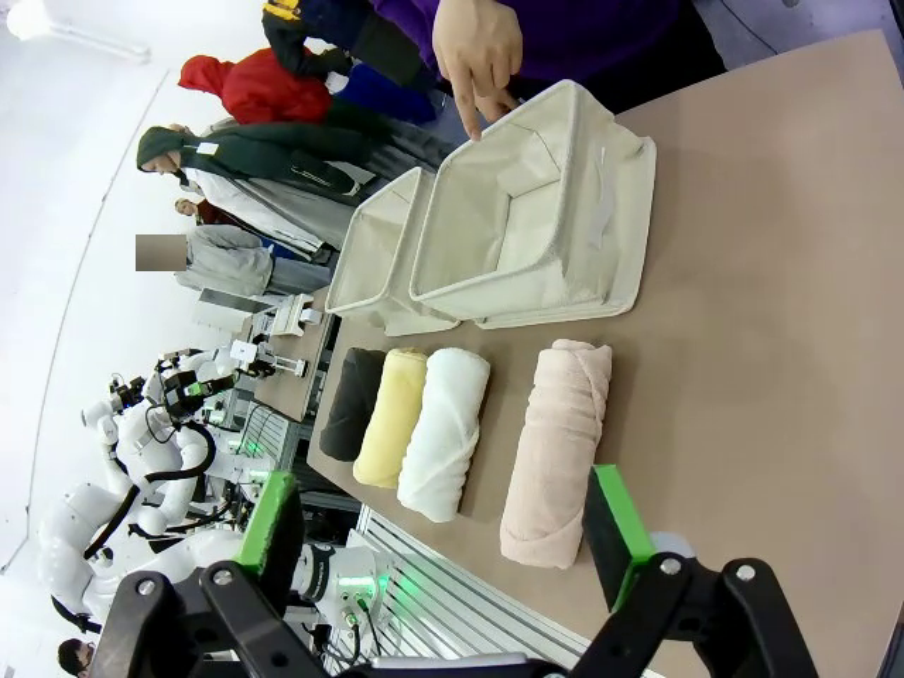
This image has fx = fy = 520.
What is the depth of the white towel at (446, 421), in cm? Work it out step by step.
Actual span ≈ 20.7 cm
Edges: (424, 515), (464, 350)
Apparent span = √((464 − 424)² + (515 − 350)²) = 170 px
Distance = focal length × actual span / apparent span = 520 × 20.7 / 170 = 63.3 cm
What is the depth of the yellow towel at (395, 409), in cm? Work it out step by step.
Actual span ≈ 21.1 cm
Edges: (373, 485), (413, 350)
Apparent span = √((413 − 373)² + (485 − 350)²) = 141 px
Distance = focal length × actual span / apparent span = 520 × 21.1 / 141 = 77.8 cm
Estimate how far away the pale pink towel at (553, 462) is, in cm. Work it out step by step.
Actual span ≈ 20.9 cm
Edges: (534, 564), (577, 342)
Apparent span = √((577 − 534)² + (564 − 342)²) = 226 px
Distance = focal length × actual span / apparent span = 520 × 20.9 / 226 = 48.1 cm
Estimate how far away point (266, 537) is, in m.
0.103
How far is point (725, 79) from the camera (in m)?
0.455
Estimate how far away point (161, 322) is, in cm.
467.4
